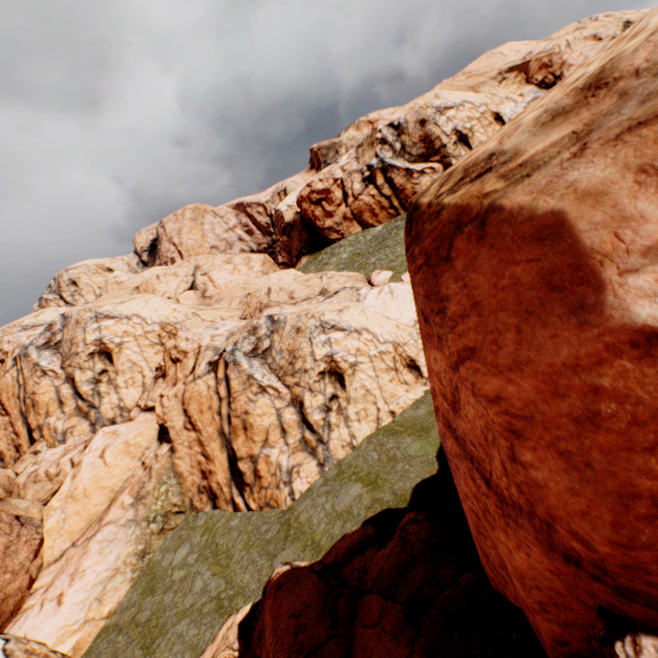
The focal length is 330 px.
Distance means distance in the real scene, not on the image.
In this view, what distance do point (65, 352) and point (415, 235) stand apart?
4002cm

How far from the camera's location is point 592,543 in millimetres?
1562

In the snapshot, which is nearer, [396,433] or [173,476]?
[396,433]

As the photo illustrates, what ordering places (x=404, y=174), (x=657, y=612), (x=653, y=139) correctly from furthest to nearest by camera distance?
(x=404, y=174)
(x=657, y=612)
(x=653, y=139)

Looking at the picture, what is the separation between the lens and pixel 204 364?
18.6 metres

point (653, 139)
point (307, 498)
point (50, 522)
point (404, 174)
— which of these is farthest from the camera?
point (404, 174)

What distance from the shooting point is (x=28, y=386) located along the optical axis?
30.9 m

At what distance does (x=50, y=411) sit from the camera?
29.5 metres

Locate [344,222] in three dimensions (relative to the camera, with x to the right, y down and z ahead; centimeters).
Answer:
(264, -1763, 5450)

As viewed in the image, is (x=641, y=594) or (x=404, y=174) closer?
(x=641, y=594)

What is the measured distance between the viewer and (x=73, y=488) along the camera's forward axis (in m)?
19.0

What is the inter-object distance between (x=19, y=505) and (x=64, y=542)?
3.84 metres

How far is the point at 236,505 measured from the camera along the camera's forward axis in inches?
632

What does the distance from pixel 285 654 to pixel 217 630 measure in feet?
15.4

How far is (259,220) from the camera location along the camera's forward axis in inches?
3068

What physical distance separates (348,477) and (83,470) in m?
16.5

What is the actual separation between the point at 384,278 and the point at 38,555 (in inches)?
1192

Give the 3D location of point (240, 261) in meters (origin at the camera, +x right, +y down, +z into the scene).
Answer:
(-13.82, -10.46, 51.12)

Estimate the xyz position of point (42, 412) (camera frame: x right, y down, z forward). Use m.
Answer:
(-26.12, 7.64, 30.02)

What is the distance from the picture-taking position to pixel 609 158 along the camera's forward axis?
1371mm

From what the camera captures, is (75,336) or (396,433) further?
(75,336)

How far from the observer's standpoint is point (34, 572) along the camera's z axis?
15961mm

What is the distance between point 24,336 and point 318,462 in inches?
1572
